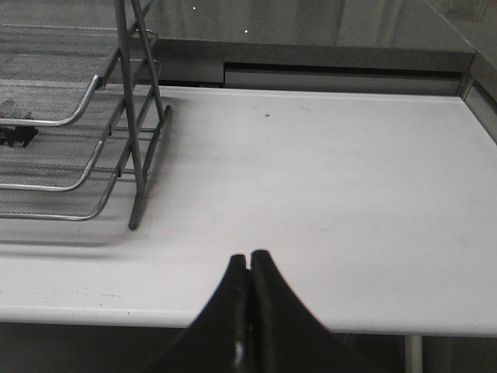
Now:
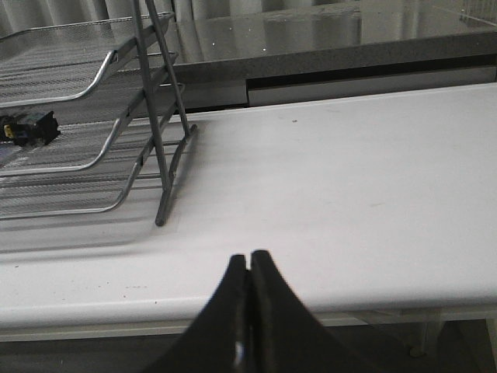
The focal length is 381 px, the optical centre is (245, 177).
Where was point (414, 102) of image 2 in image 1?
[379, 110]
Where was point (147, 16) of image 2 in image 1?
[132, 14]
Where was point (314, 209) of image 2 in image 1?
[273, 226]
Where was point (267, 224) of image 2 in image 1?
[231, 238]
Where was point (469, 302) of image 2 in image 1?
[383, 334]
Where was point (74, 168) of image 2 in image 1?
[57, 190]
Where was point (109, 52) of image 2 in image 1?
[94, 76]
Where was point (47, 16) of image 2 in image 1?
out of view
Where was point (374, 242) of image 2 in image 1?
[319, 269]
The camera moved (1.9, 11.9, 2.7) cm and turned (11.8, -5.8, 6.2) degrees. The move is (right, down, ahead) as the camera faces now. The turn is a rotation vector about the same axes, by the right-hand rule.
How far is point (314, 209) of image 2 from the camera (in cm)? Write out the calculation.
Same point in image 1: (273, 226)
Lens distortion: small
Without the rotation = (273, 226) rotated by (-11.8, 5.8, -6.2) degrees = (325, 305)
Shift in y = 305 − 209 = 96 px
Pixels from centre = 305 − 177 = 128 px
Depth = (focal length × move down − pixels from centre × move ahead) ÷ shift = (381 × 11.9 − 128 × 2.7) ÷ 96 = (4533.9 − 345.6) ÷ 96 = 4188.3 ÷ 96 = 43.6 cm
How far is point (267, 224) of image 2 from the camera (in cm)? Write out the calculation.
Same point in image 1: (231, 238)
Lens distortion: small
Without the rotation = (231, 238) rotated by (-11.8, 5.8, -6.2) degrees = (281, 322)
Shift in y = 322 − 224 = 98 px
Pixels from centre = 322 − 177 = 145 px
Depth = (focal length × move down − pixels from centre × move ahead) ÷ shift = (381 × 11.9 − 145 × 2.7) ÷ 98 = (4533.9 − 391.5) ÷ 98 = 4142.4 ÷ 98 = 42.3 cm
